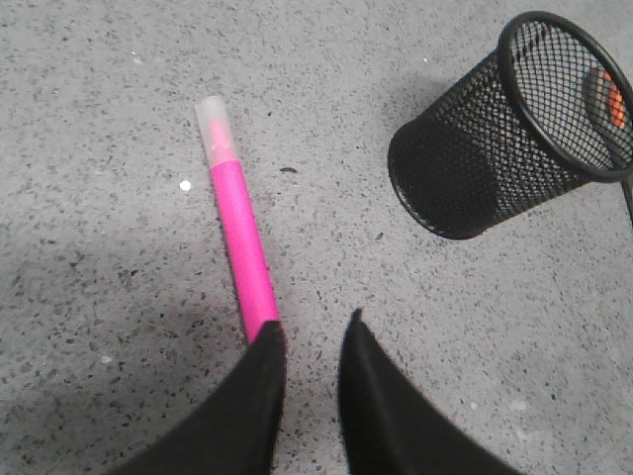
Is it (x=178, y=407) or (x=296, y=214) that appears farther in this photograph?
(x=296, y=214)

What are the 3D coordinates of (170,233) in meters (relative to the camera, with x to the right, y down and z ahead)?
(-0.066, 0.007, 0.219)

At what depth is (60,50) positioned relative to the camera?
22.6 centimetres

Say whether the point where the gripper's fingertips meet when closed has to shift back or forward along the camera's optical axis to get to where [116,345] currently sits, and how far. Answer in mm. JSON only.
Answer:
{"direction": "forward", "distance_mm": 77}

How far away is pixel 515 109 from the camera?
0.666 ft

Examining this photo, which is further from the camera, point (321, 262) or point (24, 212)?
point (321, 262)

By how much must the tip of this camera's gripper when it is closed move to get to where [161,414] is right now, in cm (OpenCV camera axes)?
(-6.0, 4.4, 7.6)

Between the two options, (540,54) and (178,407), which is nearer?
(178,407)

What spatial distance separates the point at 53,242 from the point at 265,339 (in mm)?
136

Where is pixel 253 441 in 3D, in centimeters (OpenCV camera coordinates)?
(-0.9, 3.1, 6.8)

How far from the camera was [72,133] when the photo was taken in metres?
0.215

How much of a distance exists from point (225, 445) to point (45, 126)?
0.192 meters

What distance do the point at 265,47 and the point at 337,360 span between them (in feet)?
0.578

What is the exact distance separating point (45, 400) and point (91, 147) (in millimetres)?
104

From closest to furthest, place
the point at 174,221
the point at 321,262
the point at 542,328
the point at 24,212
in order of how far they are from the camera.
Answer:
the point at 24,212, the point at 174,221, the point at 321,262, the point at 542,328

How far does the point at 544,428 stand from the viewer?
0.273m

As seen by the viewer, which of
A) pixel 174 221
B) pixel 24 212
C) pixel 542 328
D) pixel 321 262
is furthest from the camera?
pixel 542 328

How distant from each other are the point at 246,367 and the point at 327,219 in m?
0.172

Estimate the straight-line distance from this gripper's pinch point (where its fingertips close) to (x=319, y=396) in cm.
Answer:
11.7

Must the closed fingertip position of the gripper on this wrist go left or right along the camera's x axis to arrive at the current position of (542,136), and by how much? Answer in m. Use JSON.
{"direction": "right", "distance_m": 0.093}

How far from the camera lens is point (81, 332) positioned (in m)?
0.190

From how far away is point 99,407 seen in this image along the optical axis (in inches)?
7.24

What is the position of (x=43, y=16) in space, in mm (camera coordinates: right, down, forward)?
(-127, -93, 228)

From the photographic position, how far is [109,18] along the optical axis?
0.242m

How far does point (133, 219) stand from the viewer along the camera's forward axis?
21.3 centimetres

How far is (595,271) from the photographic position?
0.339 metres

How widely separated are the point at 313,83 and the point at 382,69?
0.057m
